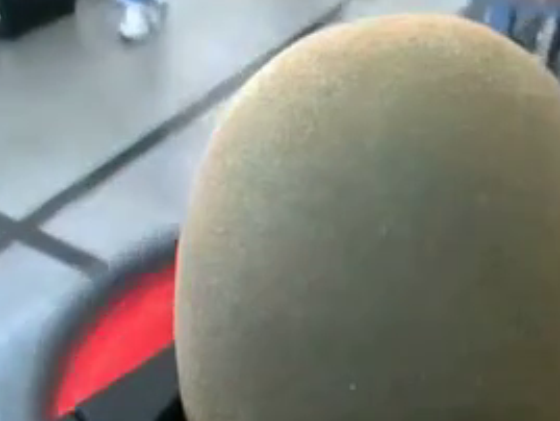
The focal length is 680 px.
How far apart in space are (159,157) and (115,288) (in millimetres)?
2111

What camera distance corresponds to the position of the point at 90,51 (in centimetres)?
305.4

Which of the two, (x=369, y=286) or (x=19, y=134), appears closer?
(x=369, y=286)

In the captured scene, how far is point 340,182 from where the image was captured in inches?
2.60

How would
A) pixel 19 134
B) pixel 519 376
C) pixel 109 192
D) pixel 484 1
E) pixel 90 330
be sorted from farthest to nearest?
pixel 19 134, pixel 109 192, pixel 484 1, pixel 90 330, pixel 519 376

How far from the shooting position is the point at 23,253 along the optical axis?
76.67 inches

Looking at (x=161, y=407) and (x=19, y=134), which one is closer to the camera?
(x=161, y=407)

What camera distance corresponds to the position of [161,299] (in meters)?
0.316

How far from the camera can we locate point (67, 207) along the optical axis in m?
2.124

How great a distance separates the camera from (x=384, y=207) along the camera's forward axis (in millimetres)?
65

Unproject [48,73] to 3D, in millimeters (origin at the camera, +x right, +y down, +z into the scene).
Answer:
(-955, -561, 2879)

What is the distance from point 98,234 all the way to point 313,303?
2.022 meters

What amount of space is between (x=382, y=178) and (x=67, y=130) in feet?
8.448

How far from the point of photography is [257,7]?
3.497 m

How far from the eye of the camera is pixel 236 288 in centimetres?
6.9

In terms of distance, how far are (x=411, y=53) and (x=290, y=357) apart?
3.3 cm

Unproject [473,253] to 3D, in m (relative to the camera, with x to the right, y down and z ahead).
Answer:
(0.018, 0.004, 0.063)
